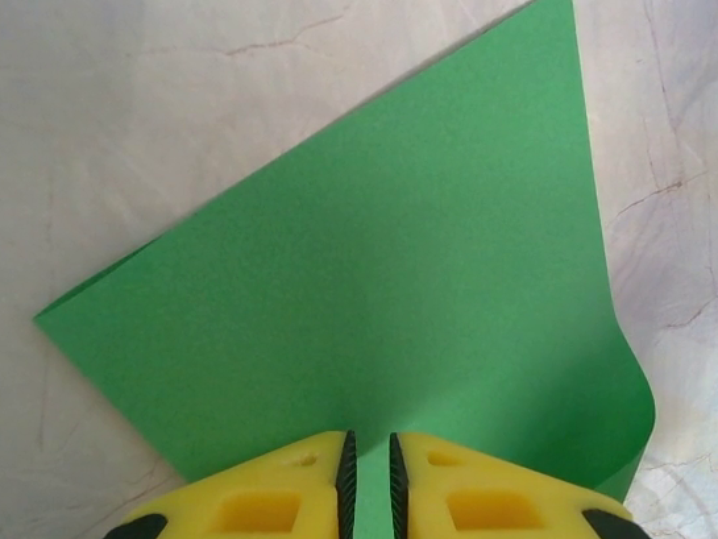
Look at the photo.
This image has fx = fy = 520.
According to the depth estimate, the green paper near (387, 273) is 8.7 cm from the camera.
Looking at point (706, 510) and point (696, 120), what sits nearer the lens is point (696, 120).
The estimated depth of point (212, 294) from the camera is 7.1 cm.
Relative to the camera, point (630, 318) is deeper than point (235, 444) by 5.9 cm.
